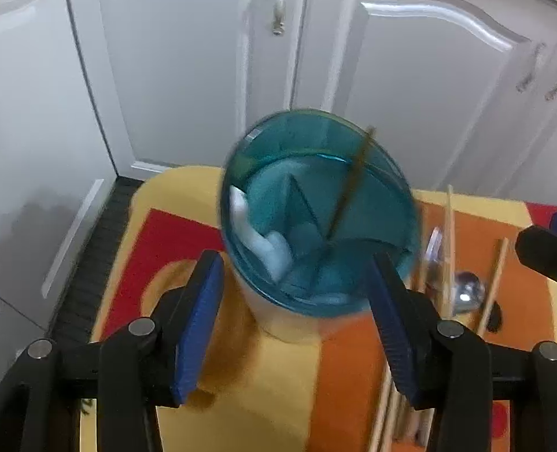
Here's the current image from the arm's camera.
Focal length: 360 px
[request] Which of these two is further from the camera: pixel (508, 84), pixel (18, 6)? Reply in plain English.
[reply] pixel (508, 84)
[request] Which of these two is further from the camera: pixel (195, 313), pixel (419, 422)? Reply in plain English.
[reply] pixel (419, 422)
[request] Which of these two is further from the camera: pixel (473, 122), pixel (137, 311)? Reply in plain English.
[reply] pixel (473, 122)
